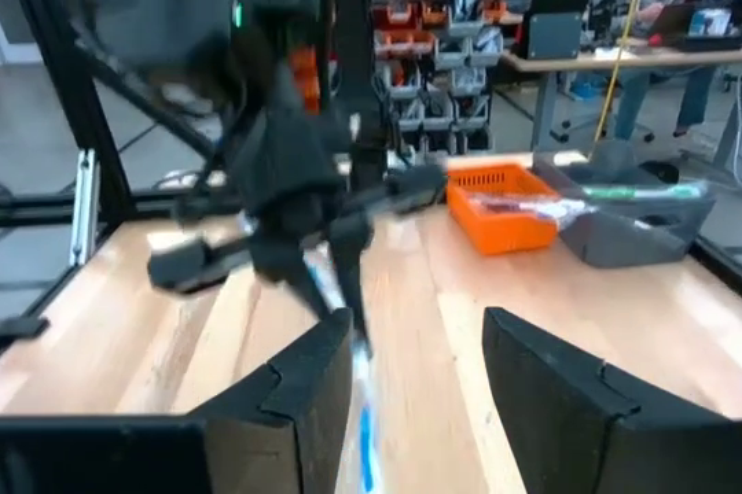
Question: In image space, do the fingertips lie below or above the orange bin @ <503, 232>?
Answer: below

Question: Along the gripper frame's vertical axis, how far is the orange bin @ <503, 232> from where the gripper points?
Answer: down by 0.104 meters

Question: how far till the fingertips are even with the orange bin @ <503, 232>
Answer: around 0.381 meters

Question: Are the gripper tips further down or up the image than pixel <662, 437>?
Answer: up

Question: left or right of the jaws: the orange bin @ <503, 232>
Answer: right

